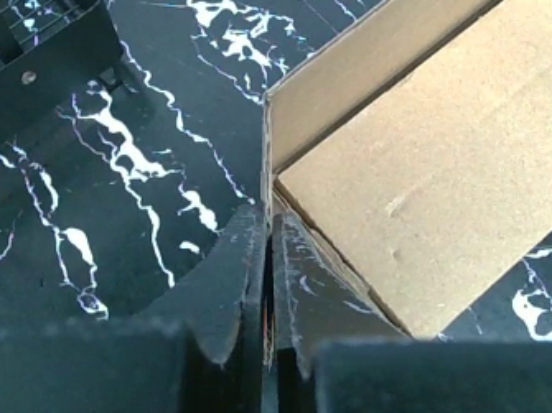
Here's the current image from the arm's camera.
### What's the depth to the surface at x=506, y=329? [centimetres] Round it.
Around 34 cm.

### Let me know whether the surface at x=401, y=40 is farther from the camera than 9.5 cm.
Yes.

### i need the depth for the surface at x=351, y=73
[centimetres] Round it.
Around 17 cm.

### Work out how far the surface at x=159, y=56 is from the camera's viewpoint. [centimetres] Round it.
Around 41 cm.

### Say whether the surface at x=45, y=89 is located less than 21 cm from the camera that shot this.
No.

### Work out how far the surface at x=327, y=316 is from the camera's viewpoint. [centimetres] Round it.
Around 9 cm.

